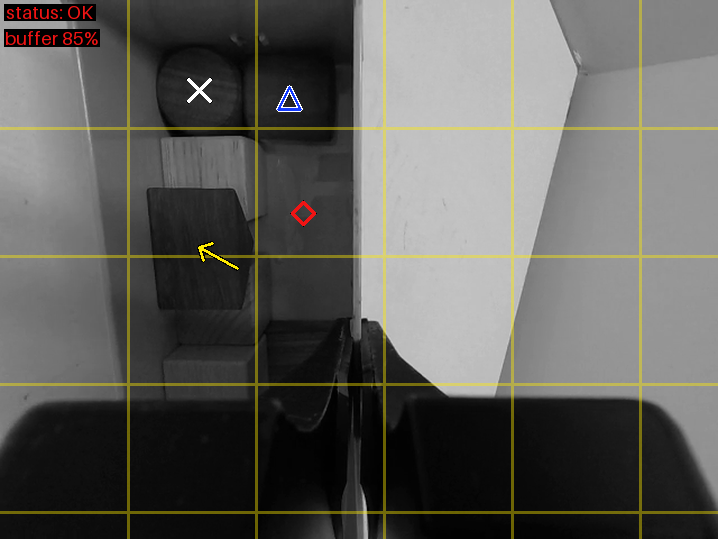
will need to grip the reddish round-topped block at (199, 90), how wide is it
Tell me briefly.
Close to 1.2 inches.
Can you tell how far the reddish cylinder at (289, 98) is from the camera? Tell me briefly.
Maybe 6.4 inches.
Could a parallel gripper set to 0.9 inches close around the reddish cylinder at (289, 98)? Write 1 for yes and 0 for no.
0
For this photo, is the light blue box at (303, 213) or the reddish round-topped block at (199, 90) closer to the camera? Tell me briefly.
Closer: the reddish round-topped block
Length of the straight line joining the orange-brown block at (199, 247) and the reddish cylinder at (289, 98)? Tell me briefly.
roughly 2.5 inches
